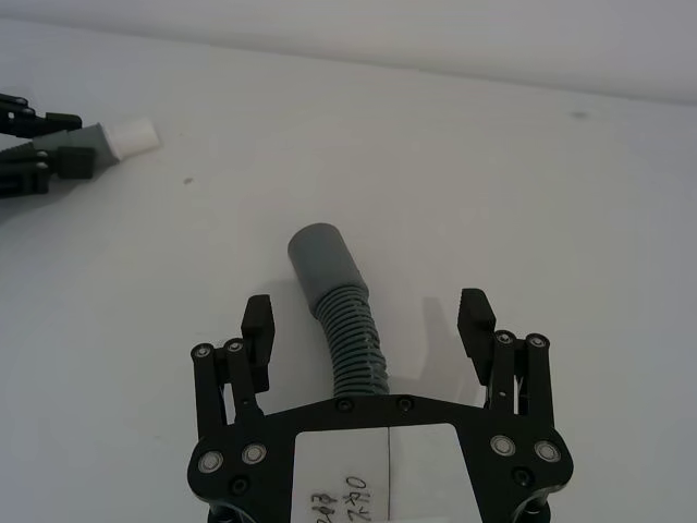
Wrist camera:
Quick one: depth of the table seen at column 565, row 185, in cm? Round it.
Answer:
25 centimetres
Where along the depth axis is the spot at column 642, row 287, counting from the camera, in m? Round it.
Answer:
0.21 metres
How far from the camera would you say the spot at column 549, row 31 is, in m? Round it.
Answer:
0.28 metres
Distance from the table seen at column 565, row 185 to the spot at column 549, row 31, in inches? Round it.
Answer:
4 inches
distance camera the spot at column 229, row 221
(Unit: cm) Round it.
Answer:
23 centimetres
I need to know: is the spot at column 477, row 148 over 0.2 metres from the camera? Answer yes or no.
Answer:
yes
